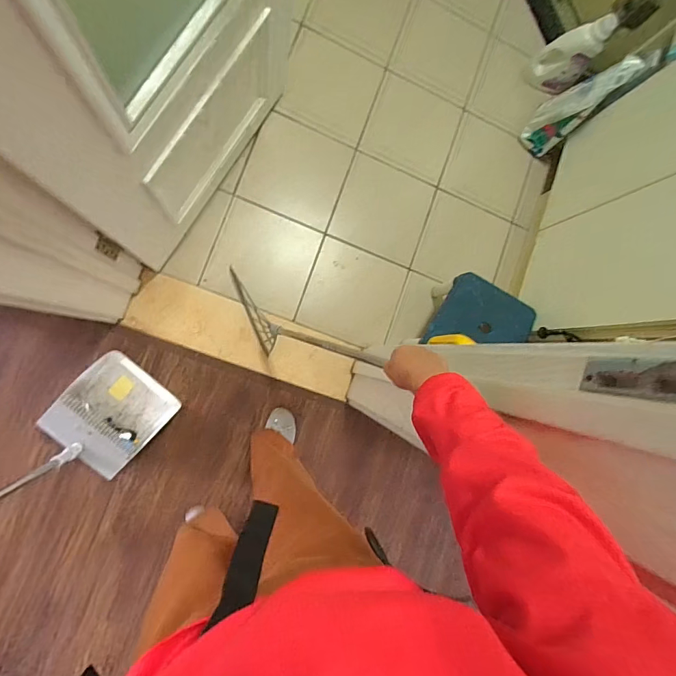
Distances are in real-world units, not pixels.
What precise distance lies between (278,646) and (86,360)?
1088 mm

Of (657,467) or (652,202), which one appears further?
(652,202)

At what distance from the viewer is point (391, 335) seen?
1.28m

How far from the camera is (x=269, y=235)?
3.941 feet

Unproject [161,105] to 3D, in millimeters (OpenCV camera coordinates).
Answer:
(-287, -380, 645)

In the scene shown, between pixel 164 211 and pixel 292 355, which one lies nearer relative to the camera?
pixel 164 211

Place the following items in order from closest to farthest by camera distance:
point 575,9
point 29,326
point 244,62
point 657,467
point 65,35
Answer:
point 657,467 → point 65,35 → point 244,62 → point 29,326 → point 575,9

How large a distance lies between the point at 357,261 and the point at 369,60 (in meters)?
0.66

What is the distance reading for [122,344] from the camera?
111.3 centimetres

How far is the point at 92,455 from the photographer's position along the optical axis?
100.6 centimetres

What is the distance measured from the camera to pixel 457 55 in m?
1.35

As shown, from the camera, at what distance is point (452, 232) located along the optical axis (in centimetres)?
130.4

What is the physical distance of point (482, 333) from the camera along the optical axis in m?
1.10

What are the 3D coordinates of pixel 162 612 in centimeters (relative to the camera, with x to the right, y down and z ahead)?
(-23.2, 36.3, 52.3)

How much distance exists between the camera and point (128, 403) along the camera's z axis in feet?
3.60

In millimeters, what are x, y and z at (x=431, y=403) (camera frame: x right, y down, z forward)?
(102, 71, 432)

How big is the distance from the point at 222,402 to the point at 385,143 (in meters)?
0.98

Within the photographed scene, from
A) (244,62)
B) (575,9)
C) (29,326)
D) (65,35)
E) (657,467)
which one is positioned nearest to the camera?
(657,467)

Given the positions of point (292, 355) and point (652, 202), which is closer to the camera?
point (652, 202)

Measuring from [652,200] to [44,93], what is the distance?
111.8 centimetres

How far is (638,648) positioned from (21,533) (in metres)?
1.39

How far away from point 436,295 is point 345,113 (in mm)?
681

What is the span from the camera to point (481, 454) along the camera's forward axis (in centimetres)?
33.6
